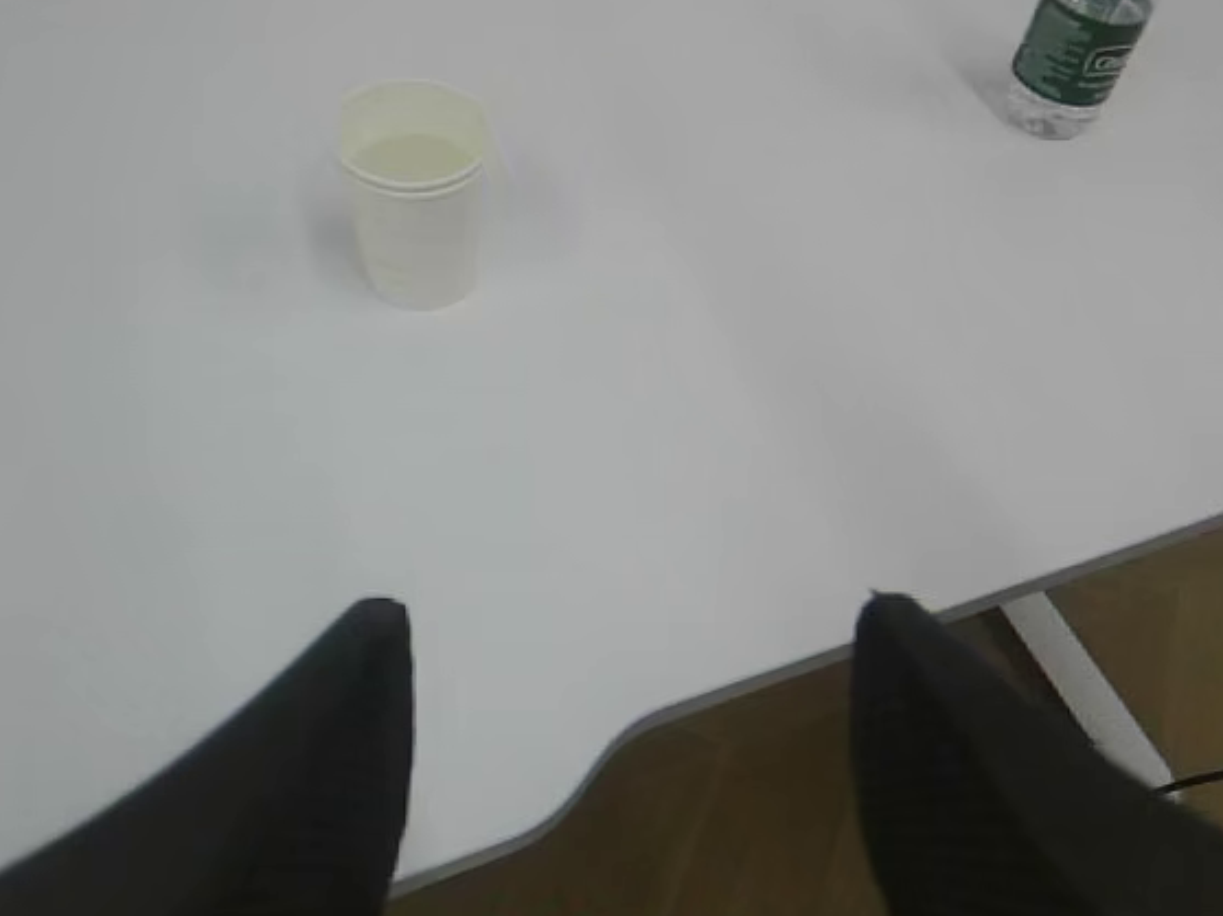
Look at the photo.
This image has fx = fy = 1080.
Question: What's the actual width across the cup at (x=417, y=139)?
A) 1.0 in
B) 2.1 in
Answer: B

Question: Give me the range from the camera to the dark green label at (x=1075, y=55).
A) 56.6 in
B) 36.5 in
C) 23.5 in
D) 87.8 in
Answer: C

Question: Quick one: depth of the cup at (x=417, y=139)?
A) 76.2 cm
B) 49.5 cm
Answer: B

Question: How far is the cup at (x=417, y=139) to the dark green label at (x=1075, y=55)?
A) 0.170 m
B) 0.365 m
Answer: B

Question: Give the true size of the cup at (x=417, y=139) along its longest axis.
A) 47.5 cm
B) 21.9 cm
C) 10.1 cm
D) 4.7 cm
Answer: C

